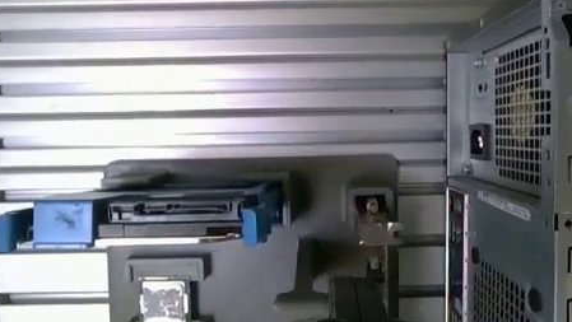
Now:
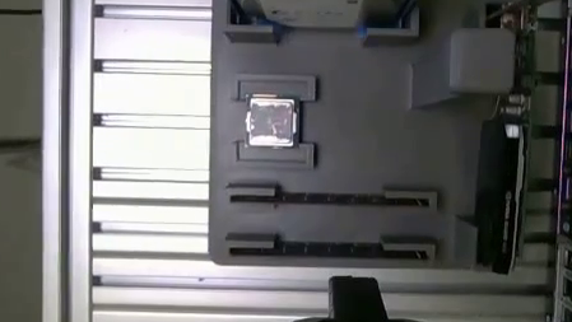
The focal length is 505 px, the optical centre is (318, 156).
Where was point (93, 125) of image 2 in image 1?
[0, 303]
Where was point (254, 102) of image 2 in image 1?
[145, 286]
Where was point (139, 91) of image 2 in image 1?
[41, 270]
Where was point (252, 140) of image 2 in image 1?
[147, 321]
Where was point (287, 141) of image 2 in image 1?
[179, 321]
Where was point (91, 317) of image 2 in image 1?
out of view
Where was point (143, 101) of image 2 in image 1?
[45, 280]
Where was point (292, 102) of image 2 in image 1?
[182, 284]
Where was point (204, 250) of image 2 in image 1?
out of view
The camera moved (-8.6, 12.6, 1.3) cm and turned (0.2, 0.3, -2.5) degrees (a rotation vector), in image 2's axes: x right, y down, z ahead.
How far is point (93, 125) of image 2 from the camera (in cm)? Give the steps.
Same point in image 1: (0, 303)
Lens distortion: small
Without the rotation = (0, 303) rotated by (-0.2, -0.3, 2.5) degrees = (-10, 291)
Disparity in y = 291 - 125 = 166 px
Pixels from centre = 291 - 156 = 135 px
Depth = (focal length × move down - pixels from centre × move ahead) / disparity = (505 × 12.6 - 135 × 1.3) / 166 = (6363 - 175.5) / 166 = 6187.5 / 166 = 37.3 cm
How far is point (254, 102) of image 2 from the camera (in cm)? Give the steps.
Same point in image 1: (145, 286)
Lens distortion: small
Without the rotation = (145, 286) rotated by (-0.2, -0.3, 2.5) degrees = (136, 280)
Disparity in y = 280 - 102 = 178 px
Pixels from centre = 280 - 156 = 124 px
Depth = (focal length × move down - pixels from centre × move ahead) / disparity = (505 × 12.6 - 124 × 1.3) / 178 = (6363 - 161.2) / 178 = 6201.8 / 178 = 34.8 cm
